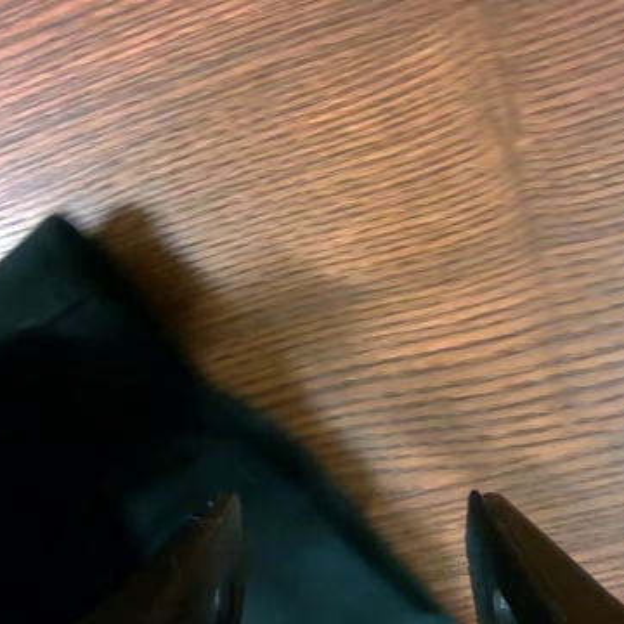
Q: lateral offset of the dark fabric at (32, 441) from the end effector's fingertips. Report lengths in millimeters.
left: 85

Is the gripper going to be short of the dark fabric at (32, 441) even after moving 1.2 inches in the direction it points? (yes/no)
yes

